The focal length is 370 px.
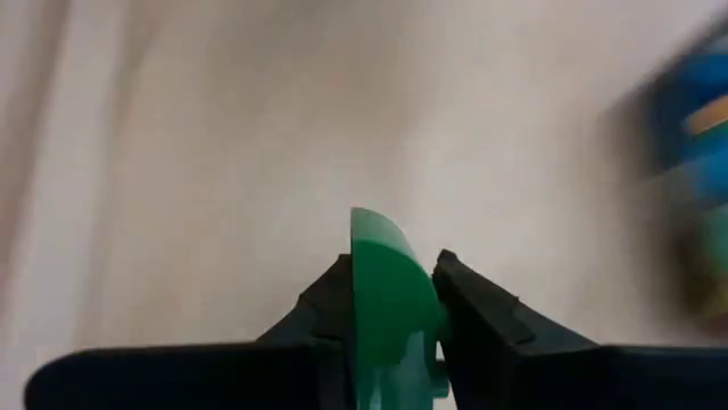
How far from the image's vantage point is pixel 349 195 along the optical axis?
0.220 m

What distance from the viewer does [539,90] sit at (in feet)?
0.784

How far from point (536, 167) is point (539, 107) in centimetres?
4.1

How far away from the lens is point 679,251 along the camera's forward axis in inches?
8.85

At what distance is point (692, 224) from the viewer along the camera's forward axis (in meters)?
0.225

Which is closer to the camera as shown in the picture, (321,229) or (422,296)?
(422,296)

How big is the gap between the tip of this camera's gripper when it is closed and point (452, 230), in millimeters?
118

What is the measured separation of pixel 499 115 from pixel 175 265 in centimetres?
21.6

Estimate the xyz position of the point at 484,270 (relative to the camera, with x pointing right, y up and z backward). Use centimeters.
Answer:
(7.0, -3.7, -21.7)

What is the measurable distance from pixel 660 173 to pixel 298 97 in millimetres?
235

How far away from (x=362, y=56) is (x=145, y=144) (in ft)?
0.473

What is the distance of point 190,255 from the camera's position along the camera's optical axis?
0.687 feet

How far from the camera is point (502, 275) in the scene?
21.7 centimetres

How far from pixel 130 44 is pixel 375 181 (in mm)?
178

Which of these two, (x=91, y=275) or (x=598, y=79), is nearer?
(x=91, y=275)

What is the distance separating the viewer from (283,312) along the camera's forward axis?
0.207m

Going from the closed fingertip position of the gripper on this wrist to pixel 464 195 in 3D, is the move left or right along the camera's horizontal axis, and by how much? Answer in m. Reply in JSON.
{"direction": "right", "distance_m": 0.050}

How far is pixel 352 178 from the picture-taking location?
22.2cm

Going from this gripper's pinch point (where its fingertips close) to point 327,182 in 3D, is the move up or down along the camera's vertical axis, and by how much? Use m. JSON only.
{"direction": "up", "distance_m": 0.033}

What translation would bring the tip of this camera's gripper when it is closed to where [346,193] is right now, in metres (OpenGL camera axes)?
(-0.021, 0.027, -0.111)

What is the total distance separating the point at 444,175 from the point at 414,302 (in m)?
0.156

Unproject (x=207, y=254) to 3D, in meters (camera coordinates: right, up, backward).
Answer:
(-0.090, -0.027, -0.210)

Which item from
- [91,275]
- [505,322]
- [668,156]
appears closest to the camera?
[505,322]

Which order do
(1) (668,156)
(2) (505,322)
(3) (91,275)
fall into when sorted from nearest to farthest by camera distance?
(2) (505,322) → (3) (91,275) → (1) (668,156)

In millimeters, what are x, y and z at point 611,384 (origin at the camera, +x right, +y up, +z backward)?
(27, -20, -40)

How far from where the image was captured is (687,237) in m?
0.227
